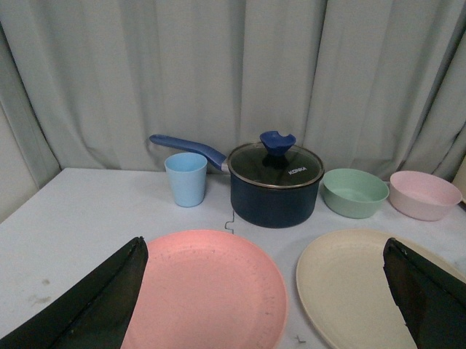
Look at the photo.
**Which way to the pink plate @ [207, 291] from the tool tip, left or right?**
left

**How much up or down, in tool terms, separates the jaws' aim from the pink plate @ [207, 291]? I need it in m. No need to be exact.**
down 0.25

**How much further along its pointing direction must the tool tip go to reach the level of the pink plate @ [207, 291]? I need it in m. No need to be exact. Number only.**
0.18

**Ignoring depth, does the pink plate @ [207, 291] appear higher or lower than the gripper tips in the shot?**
lower

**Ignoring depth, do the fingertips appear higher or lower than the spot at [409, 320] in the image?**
higher

